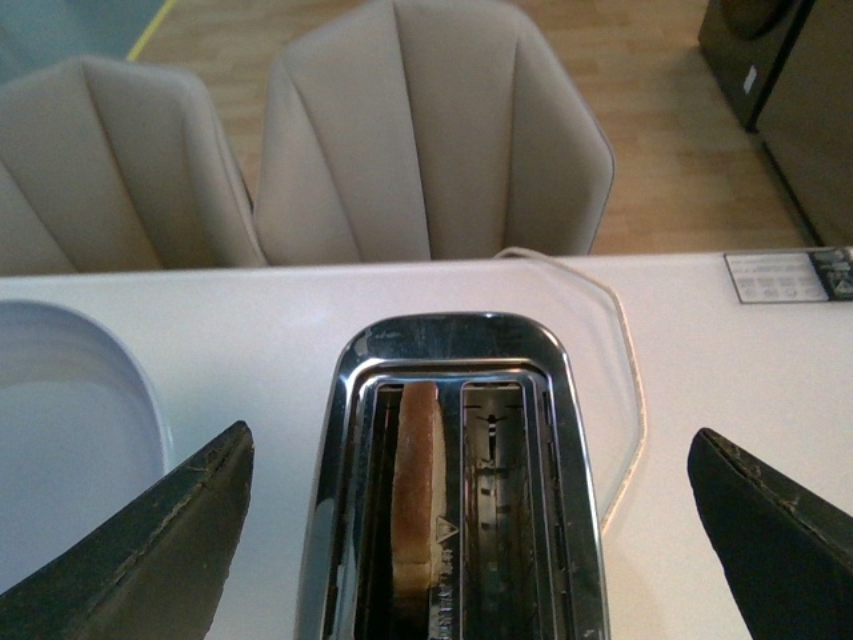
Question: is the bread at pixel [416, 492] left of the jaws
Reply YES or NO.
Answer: YES

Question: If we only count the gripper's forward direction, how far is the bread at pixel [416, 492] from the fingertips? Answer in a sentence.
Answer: In the pointing direction, the distance still to close between the jaws and the bread at pixel [416, 492] is 10.6 centimeters.

